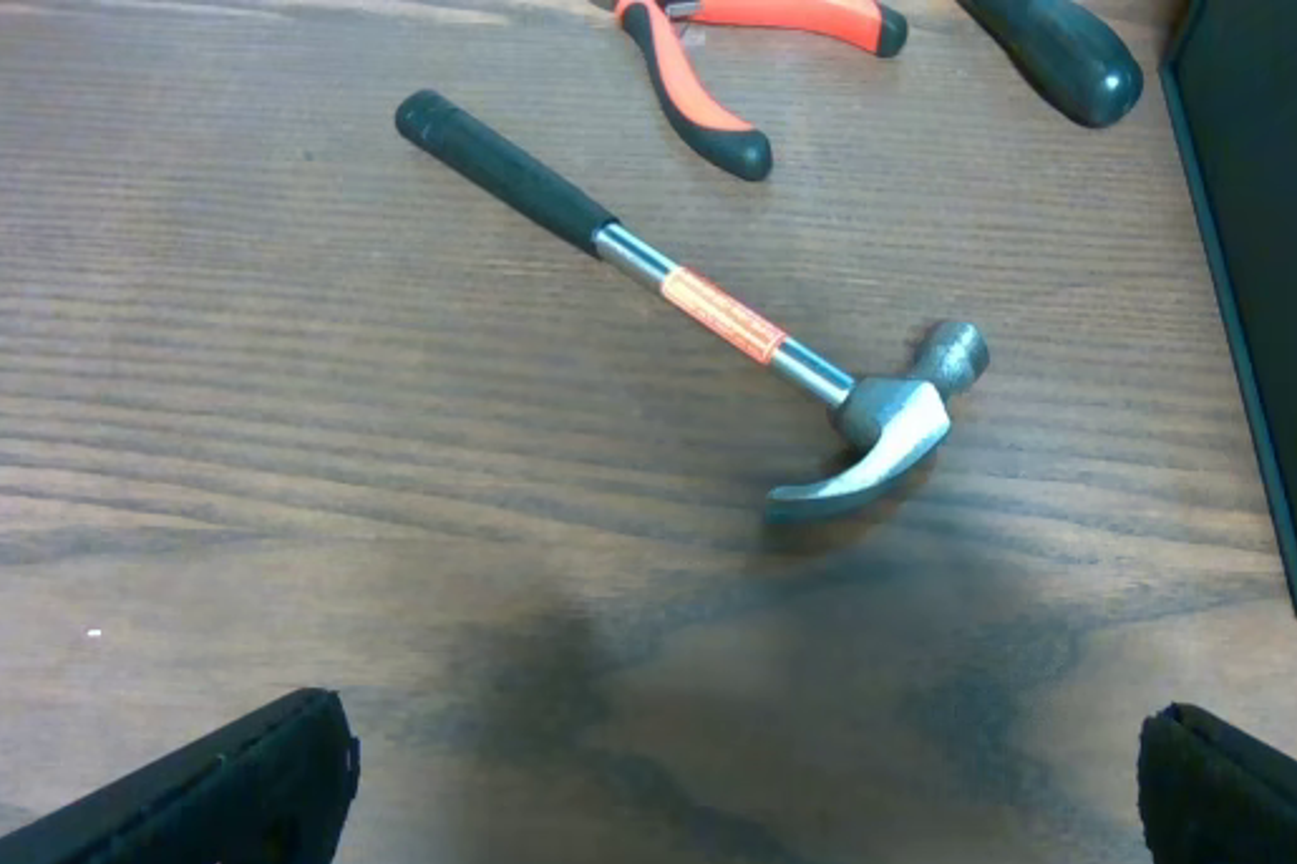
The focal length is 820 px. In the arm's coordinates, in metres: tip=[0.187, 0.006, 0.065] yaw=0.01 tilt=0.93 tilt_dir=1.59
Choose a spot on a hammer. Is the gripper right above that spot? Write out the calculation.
Hammer: pixel (887, 411)
Going straight down, the gripper lands at: (750, 799)
Gap right in the image ≈ 0.030 m
Gap up in the image ≈ 0.080 m
Image right, in the arm's axes = (cos(yaw), sin(yaw)) = (cos(0.01), sin(0.01)) = (1.000, 0.010)
Image up, in the arm's axes = (-sin(yaw), cos(yaw)) = (-0.010, 1.000)
Move = gap right × image right + gap up × image up = 0.030 × (1.000, 0.010) + 0.080 × (-0.010, 1.000) = (0.029, 0.080) m
Goal = tip + move = (0.187, 0.006) + (0.029, 0.080) = (0.216, 0.086) m
Distance to move = √(0.029² + 0.080²) = 0.085 m
Lined up (within 0.02 m)? 0.085 ≥ 0.02, so no
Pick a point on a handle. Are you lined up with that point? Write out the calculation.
Handle: pixel (439, 127)
Going straight down, the gripper lands at: (750, 799)
Gap right in the image ≈ -0.091 m
Gap up in the image ≈ 0.177 m
Image right, in the arm's axes = (cos(yaw), sin(yaw)) = (cos(0.01), sin(0.01)) = (1.000, 0.010)
Image up, in the arm's axes = (-sin(yaw), cos(yaw)) = (-0.010, 1.000)
Move = gap right × image right + gap up × image up = -0.091 × (1.000, 0.010) + 0.177 × (-0.010, 1.000) = (-0.093, 0.176) m
Goal = tip + move = (0.187, 0.006) + (-0.093, 0.176) = (0.094, 0.182) m
Distance to move = √((-0.093)² + 0.176²) = 0.199 m
Lined up (within 0.02 m)? 0.199 ≥ 0.02, so no
